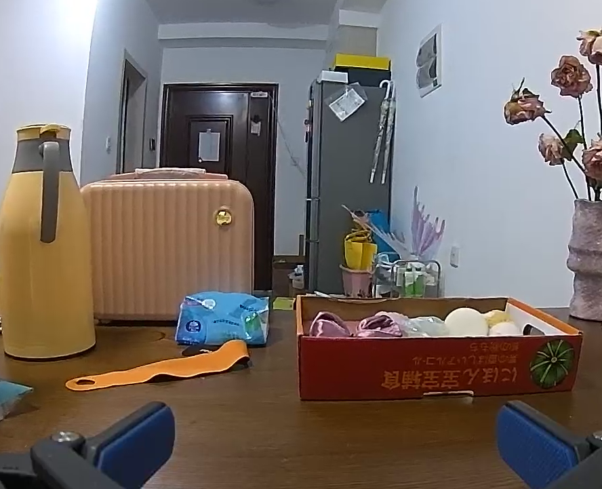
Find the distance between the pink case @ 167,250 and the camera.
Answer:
It's roughly 31.4in from the lens.
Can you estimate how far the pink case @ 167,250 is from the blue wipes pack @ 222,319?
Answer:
Looks like 6.6in.
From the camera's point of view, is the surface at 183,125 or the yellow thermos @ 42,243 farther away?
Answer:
I think the surface at 183,125.
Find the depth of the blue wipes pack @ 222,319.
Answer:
Depth: 27.8in.
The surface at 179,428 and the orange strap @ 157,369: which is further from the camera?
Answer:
The orange strap @ 157,369, it's more distant.
